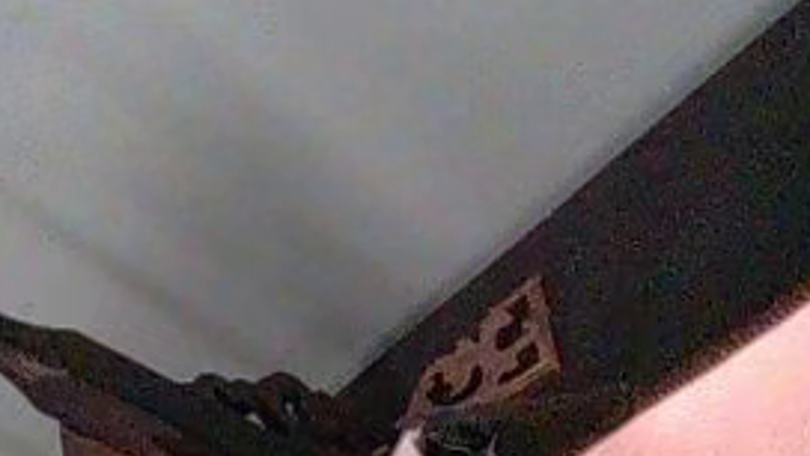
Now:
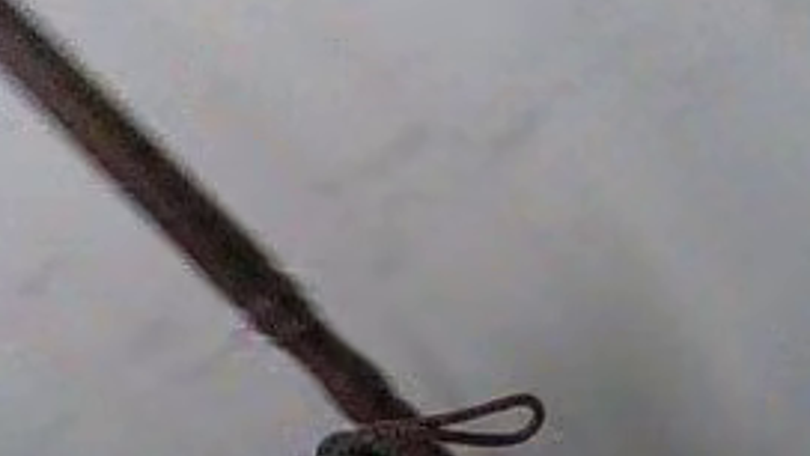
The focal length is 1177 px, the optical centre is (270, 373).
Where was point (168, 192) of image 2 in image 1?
out of view
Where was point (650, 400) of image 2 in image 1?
[287, 202]
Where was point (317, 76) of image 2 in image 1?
out of view
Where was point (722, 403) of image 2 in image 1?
[357, 186]
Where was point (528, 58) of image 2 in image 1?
out of view
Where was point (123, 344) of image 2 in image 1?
out of view
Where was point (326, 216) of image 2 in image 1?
out of view
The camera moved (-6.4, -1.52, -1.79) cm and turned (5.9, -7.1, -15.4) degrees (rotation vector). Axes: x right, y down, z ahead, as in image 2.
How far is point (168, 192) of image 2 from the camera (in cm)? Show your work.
In image 1: out of view, so can't triangulate
Depth ~ 22.9 cm
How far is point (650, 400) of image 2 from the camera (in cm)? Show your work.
In image 1: (287, 202)
Lens distortion: small
With the camera's turn undone = (287, 202) rotated by (-5.9, 7.1, 15.4) degrees = (460, 352)
Parallax in x = 460 - 650 = -190 px
Pixels from centre = 460 - 270 = 190 px
Depth = (focal length * move right - pixels from centre * move ahead) / parallax = (1177 * (-6.4) - 190 * (-1.79)) / (-190) = (-7532.8 - (-340.1)) / (-190) = -7192.7 / (-190) = 37.9 cm
